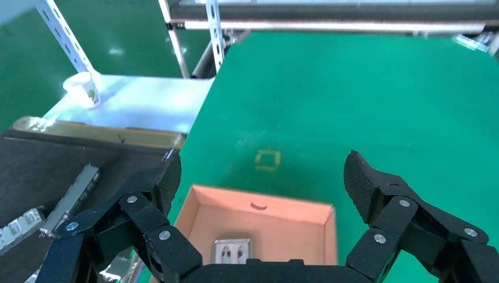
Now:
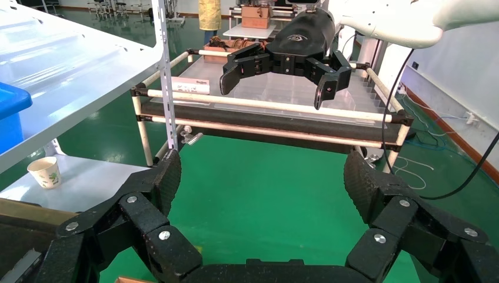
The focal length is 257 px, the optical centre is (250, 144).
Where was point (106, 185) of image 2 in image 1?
[148, 102]
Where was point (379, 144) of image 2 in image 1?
[481, 26]
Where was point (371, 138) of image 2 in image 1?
[470, 17]
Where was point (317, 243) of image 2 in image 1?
[426, 142]
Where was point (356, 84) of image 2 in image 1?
out of view
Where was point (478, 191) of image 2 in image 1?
out of view
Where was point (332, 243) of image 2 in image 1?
[447, 141]
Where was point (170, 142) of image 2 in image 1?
[214, 41]
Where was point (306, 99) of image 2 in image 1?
out of view
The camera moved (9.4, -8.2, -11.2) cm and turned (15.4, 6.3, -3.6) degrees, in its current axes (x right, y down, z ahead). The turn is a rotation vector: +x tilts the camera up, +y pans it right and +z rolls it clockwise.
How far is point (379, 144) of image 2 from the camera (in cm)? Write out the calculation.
Match in image 1: (481, 26)
Lens distortion: small
Corrected for the turn = (481, 26) rotated by (-15.4, -6.3, 3.6) degrees = (425, 120)
Disparity in x = 425 - 379 = 46 px
Pixels from centre = 425 - 250 = 175 px
Depth = (focal length * move right - pixels from centre * move ahead) / disparity = (257 * 9.4 - 175 * (-11.2)) / 46 = (2415.8 - (-1960)) / 46 = 4375.8 / 46 = 95.1 cm
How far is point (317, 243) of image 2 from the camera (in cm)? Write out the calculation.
Match in image 1: (426, 142)
Lens distortion: small
Corrected for the turn = (426, 142) rotated by (-15.4, -6.3, 3.6) degrees = (391, 221)
Disparity in x = 391 - 317 = 74 px
Pixels from centre = 391 - 250 = 141 px
Depth = (focal length * move right - pixels from centre * move ahead) / disparity = (257 * 9.4 - 141 * (-11.2)) / 74 = (2415.8 - (-1579.2)) / 74 = 3995 / 74 = 54.0 cm
